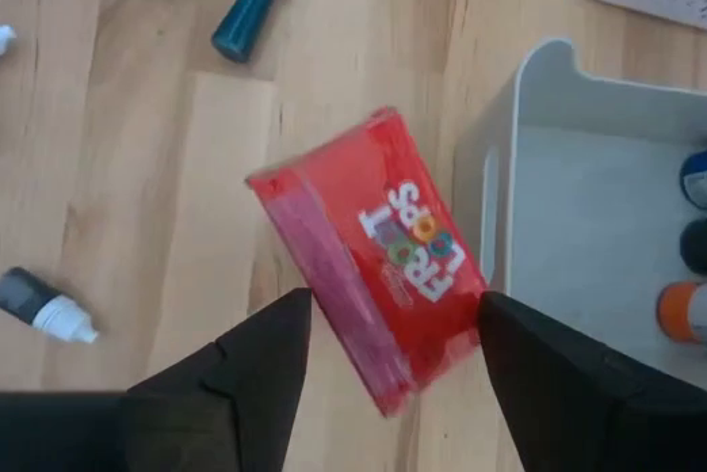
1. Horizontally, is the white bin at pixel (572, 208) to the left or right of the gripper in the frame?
right
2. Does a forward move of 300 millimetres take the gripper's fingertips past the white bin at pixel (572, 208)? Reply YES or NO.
YES
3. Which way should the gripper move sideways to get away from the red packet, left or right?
right
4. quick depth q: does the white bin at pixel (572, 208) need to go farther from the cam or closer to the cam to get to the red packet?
closer
